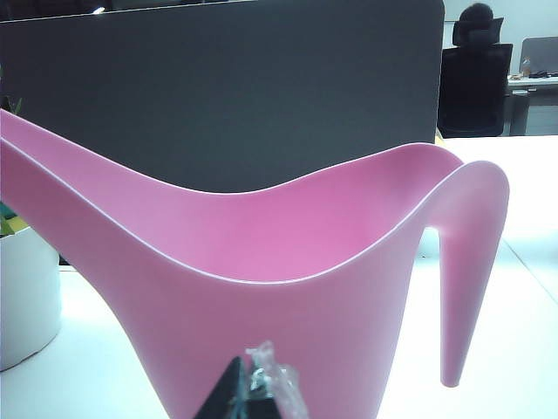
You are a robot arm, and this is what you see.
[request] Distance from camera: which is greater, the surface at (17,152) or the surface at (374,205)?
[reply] surface at (374,205)
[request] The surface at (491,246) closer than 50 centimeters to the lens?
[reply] yes
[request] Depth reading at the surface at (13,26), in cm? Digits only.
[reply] 58.5
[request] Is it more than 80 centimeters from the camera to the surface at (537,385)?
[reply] no
